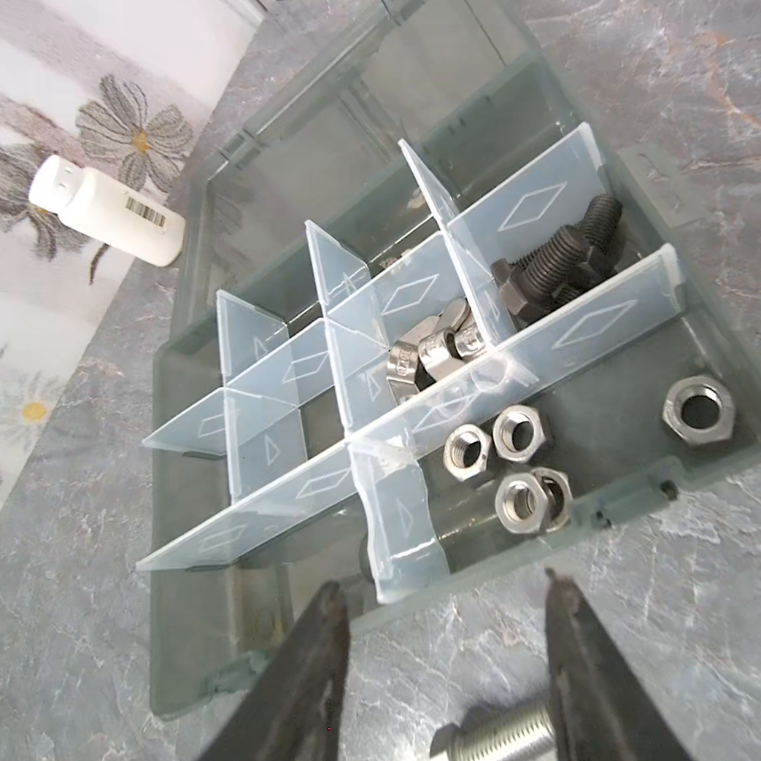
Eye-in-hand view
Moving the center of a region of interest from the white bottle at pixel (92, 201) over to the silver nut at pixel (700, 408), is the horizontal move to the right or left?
right
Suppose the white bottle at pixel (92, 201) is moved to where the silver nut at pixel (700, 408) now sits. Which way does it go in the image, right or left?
right
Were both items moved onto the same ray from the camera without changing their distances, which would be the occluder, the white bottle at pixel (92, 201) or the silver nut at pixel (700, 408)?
the silver nut
